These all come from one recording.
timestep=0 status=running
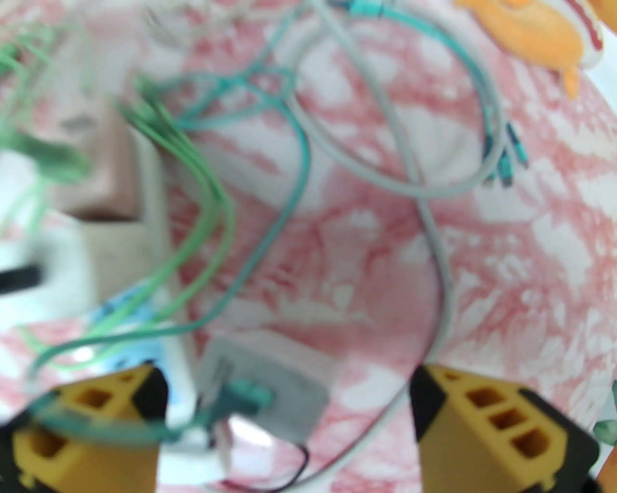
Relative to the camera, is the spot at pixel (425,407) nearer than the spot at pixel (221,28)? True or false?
True.
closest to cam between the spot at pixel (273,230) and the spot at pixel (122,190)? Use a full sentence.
Between the spot at pixel (122,190) and the spot at pixel (273,230), the nearer to the camera turns out to be the spot at pixel (122,190).
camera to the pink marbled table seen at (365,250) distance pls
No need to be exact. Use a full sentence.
Looking through the camera, the pink marbled table seen at (365,250) is about 0.17 m away.
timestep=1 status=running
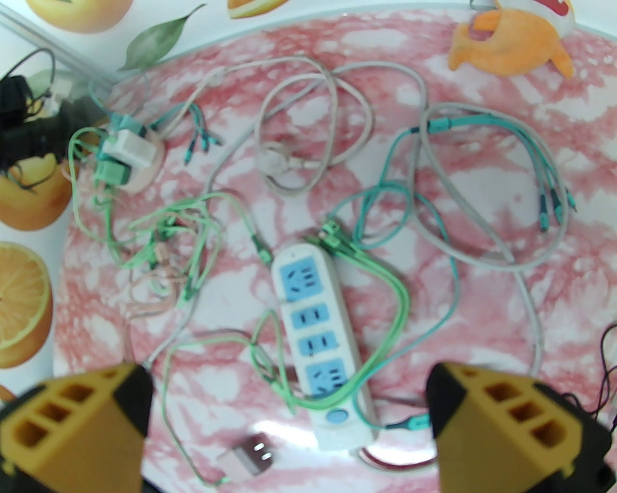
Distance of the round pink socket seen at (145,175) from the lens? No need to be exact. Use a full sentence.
The camera sees the round pink socket seen at (145,175) at a depth of 0.42 m.
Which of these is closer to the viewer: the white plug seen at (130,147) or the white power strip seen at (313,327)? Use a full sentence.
Of the white plug seen at (130,147) and the white power strip seen at (313,327), the camera is closer to the white power strip.
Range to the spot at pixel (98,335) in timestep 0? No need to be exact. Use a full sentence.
The estimated depth of the spot at pixel (98,335) in timestep 0 from the camera is 0.12 m.
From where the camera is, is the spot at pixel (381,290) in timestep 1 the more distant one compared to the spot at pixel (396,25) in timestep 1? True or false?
False.
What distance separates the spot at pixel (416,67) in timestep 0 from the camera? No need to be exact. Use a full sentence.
From the lens, the spot at pixel (416,67) in timestep 0 is about 0.18 m away.
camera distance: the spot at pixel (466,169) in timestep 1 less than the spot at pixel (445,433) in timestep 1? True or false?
False.
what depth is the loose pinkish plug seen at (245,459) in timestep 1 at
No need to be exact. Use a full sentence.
The depth of the loose pinkish plug seen at (245,459) in timestep 1 is 0.25 m.
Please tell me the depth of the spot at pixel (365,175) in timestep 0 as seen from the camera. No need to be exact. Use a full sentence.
The scene depth at the spot at pixel (365,175) in timestep 0 is 0.16 m.
